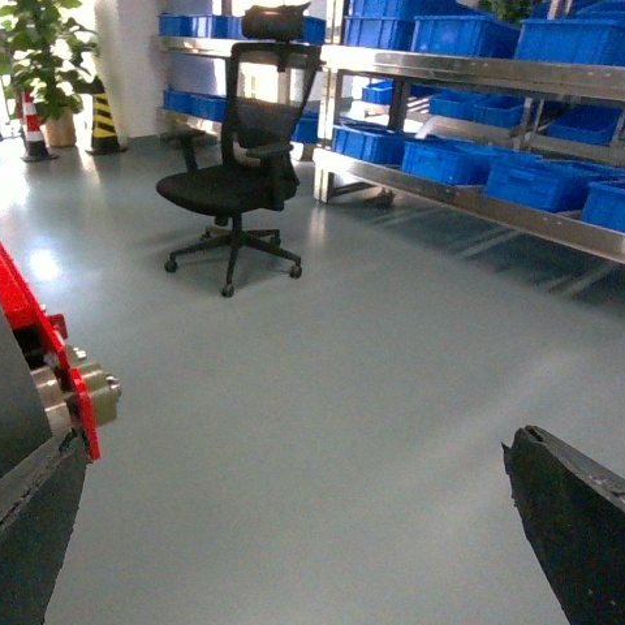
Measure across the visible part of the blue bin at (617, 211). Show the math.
Actual size: about 17.6 cm
Opposite edges: (617, 182), (617, 229)
Size in pixels = 229 - 182 = 47 px
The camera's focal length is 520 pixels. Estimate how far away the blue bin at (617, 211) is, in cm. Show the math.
Distance = focal length * actual size / size in pixels = 520 * 17.6 / 47 = 194.7 cm
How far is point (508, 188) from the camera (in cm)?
229.4
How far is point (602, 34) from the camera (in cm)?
186.1
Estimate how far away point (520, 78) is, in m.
2.049
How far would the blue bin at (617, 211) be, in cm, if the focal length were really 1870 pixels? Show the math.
Distance = focal length * actual size / size in pixels = 1870 * 17.6 / 47 = 700.3 cm
